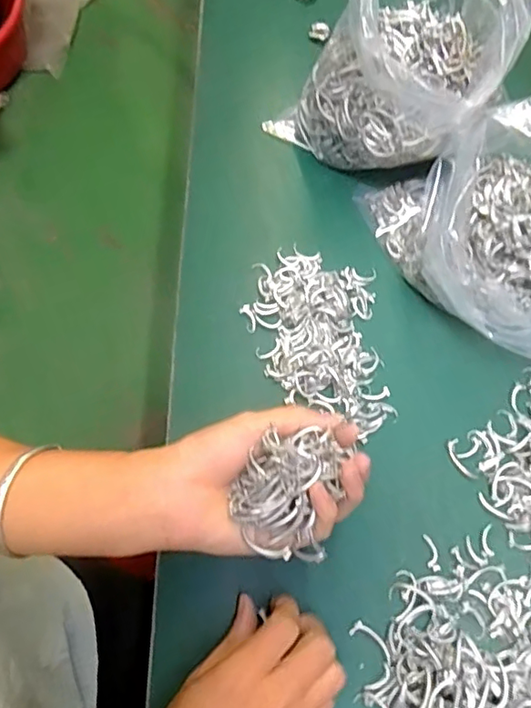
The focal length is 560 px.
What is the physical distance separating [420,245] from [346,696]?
0.965 feet

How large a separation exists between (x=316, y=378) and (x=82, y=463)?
16.7 cm

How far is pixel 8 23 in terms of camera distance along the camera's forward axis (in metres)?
1.140

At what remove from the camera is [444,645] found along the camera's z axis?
0.339m

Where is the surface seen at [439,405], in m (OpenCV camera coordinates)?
(0.122, 0.036, 0.396)

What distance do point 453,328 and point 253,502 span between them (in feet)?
0.709

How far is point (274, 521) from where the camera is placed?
0.295 m

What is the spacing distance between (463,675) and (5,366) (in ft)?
3.527

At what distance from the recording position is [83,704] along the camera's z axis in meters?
0.398

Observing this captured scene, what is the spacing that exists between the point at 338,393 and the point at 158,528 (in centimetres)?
16.0

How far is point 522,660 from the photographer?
0.341 meters

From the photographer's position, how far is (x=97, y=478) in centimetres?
29.3

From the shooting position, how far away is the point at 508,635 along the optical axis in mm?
348

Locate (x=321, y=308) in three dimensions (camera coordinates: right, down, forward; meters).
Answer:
(0.040, -0.033, 0.398)

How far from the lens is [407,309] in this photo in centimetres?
41.9

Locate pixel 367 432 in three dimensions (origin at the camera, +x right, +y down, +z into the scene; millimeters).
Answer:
(69, 53, 383)

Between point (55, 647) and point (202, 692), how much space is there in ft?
0.547

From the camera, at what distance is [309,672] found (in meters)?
0.298
